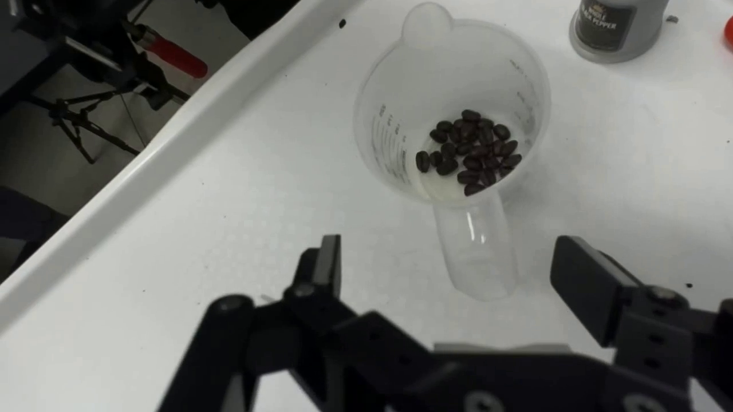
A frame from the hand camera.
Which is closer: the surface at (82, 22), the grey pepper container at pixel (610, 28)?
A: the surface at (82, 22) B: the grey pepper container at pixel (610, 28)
B

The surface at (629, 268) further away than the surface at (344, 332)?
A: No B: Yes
B

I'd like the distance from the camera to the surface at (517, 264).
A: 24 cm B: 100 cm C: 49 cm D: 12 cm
A

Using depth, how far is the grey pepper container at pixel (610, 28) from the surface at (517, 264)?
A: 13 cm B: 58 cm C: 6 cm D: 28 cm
A

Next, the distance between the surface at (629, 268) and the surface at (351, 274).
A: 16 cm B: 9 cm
A

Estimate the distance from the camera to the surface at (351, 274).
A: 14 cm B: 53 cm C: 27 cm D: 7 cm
C

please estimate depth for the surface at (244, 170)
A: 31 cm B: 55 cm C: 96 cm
A

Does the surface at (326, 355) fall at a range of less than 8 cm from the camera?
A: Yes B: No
B

